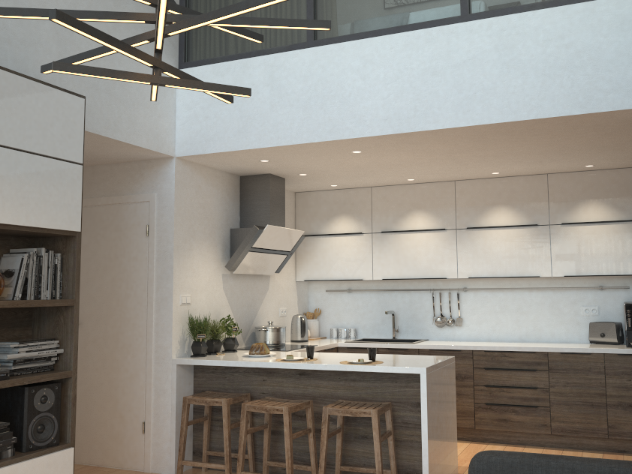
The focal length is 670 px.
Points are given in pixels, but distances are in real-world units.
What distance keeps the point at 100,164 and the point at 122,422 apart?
2.07 meters

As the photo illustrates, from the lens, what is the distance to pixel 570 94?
401cm

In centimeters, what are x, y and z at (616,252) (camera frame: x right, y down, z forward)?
(263, 13, 573)

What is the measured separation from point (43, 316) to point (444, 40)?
3.03 meters

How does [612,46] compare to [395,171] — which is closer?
[612,46]

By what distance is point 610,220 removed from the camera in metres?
5.76

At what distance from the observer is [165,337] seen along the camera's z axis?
514 cm

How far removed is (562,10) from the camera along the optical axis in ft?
13.3

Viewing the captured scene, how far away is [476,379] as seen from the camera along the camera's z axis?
5907mm

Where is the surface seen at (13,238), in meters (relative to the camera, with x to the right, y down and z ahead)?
(-1.70, 0.01, 3.83)

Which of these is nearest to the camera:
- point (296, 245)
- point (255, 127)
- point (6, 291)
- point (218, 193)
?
point (6, 291)

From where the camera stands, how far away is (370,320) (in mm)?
6984

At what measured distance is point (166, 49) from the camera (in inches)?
204

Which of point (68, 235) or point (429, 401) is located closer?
point (68, 235)

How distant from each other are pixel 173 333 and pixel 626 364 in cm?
366

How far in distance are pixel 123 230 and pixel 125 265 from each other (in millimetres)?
278

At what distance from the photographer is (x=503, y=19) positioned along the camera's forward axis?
4.21 metres

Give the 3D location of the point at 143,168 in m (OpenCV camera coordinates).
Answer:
(-1.37, -0.55, 5.35)

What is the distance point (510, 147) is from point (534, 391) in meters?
2.19

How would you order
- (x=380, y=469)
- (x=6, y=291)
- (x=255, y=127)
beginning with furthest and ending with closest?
(x=255, y=127) > (x=380, y=469) > (x=6, y=291)

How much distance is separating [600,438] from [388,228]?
2.66 meters

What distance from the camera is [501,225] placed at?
6167mm
